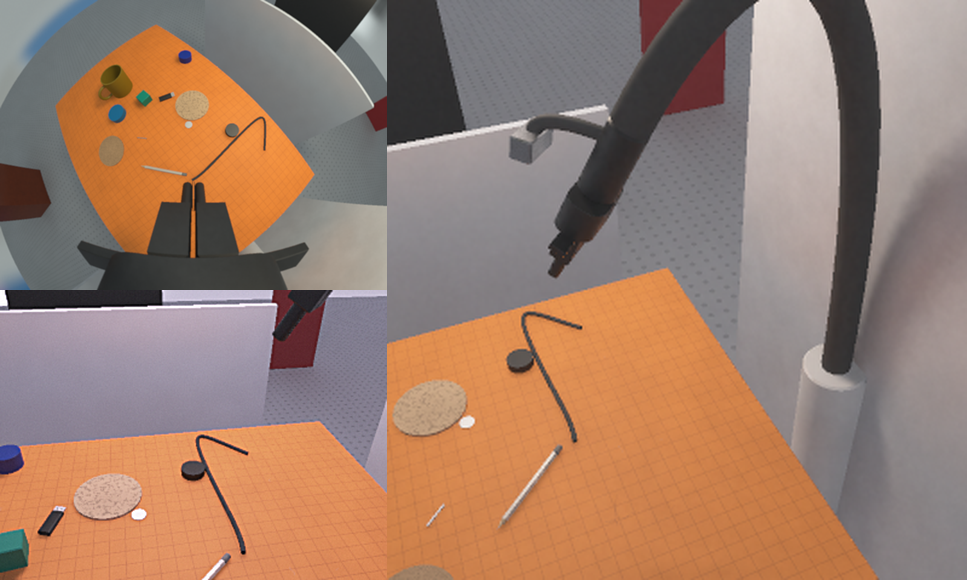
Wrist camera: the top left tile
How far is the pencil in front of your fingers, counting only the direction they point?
~24.0 centimeters

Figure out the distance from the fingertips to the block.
~35.6 centimeters

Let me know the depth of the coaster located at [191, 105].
~42.4 centimeters

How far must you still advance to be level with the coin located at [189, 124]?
~30.0 centimeters

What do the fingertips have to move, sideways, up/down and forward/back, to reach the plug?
left by 8.0 centimeters, up by 8.8 centimeters and forward by 34.0 centimeters

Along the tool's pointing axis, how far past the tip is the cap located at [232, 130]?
~27.7 centimeters

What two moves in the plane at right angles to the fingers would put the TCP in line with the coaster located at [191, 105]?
left by 0.6 centimeters and up by 6.1 centimeters

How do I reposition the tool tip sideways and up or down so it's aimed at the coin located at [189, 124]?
left by 1.4 centimeters and up by 0.9 centimeters

